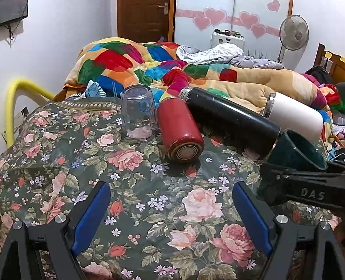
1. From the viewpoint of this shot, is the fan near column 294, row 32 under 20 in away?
No
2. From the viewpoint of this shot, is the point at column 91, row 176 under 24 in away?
Yes
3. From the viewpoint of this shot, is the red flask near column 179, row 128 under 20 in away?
Yes
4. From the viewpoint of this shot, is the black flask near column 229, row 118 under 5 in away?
No
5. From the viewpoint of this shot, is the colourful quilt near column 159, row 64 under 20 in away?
No
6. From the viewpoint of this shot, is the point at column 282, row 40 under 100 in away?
Yes
